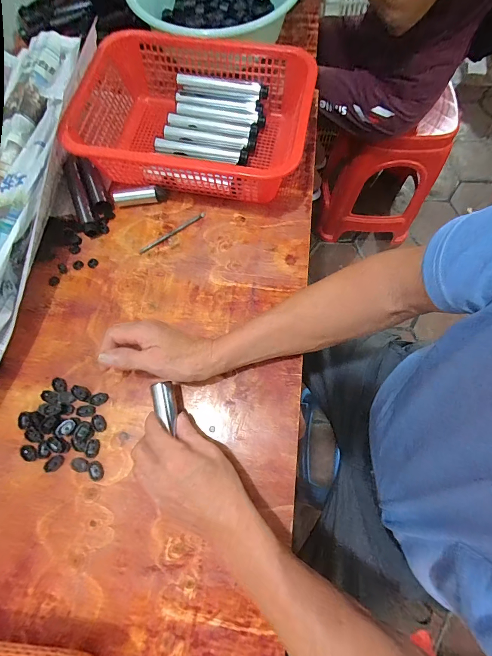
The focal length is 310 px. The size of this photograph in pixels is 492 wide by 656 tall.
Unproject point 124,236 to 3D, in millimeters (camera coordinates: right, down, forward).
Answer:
(-187, -141, 481)

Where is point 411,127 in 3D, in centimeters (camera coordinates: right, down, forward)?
(41.1, -49.7, 77.5)

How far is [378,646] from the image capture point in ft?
0.844

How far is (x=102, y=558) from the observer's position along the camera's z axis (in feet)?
1.154

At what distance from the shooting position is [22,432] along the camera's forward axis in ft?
1.279

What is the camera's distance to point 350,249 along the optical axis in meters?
1.179

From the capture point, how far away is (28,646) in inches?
12.50

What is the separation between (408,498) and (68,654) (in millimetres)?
376

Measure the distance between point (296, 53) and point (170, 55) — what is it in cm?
20.3

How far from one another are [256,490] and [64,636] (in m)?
0.248

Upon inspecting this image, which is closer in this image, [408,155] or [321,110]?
[321,110]

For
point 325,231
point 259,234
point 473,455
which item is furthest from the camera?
point 325,231

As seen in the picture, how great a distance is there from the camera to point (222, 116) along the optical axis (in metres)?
0.513

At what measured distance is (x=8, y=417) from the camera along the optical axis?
1.306 ft

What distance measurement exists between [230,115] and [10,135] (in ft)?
1.104

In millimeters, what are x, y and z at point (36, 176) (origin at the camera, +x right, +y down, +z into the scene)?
(-296, -214, 441)

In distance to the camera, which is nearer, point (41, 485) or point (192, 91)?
point (41, 485)

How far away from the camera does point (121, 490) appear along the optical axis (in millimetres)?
372

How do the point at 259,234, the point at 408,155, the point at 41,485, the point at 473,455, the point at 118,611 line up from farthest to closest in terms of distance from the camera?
the point at 408,155, the point at 259,234, the point at 41,485, the point at 118,611, the point at 473,455

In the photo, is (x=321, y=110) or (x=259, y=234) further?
(x=321, y=110)

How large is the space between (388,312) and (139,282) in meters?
0.335

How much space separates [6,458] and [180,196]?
43.2 cm

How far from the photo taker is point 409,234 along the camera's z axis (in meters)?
1.151
